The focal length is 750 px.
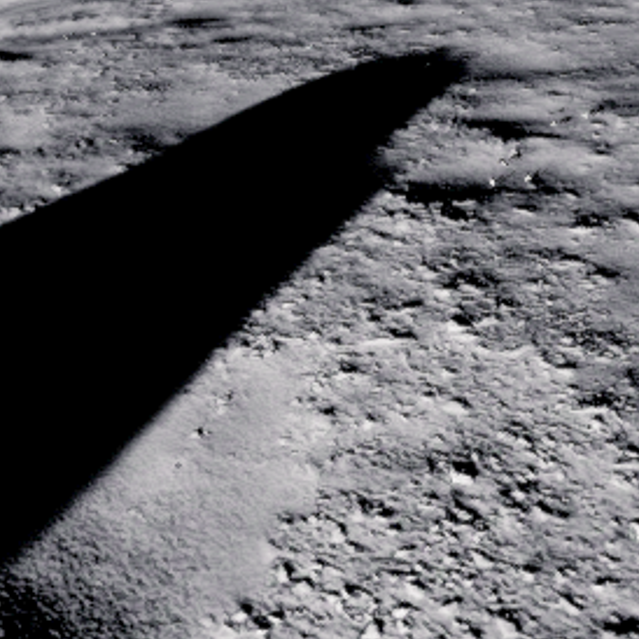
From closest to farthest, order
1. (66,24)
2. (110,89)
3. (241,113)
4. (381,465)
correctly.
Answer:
(381,465), (241,113), (110,89), (66,24)

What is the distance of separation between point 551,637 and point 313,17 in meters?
7.74

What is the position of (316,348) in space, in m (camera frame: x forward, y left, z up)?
(3.25, 0.00, -0.14)

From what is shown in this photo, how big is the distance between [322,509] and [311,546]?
0.16 meters

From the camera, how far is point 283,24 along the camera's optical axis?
332 inches

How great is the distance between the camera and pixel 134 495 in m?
2.71

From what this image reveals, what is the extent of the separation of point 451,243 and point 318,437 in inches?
59.1

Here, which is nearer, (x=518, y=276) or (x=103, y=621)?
(x=103, y=621)

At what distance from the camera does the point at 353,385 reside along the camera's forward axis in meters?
2.99

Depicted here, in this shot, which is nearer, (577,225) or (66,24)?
(577,225)

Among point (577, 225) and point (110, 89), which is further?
point (110, 89)

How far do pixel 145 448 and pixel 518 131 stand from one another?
334 cm

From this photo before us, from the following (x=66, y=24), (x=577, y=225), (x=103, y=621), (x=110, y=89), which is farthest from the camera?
(x=66, y=24)

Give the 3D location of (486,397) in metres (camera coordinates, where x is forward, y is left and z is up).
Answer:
(2.78, -0.64, -0.31)

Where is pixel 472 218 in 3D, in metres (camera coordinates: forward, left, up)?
(4.05, -0.83, 0.52)

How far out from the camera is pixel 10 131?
653cm

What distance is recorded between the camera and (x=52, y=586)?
7.98 feet

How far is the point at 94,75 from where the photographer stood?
301 inches

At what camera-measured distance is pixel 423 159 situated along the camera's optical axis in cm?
483

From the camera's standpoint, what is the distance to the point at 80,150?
590cm

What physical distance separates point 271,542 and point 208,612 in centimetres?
30

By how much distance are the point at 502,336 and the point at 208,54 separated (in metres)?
5.57

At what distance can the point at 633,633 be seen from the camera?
6.08 ft
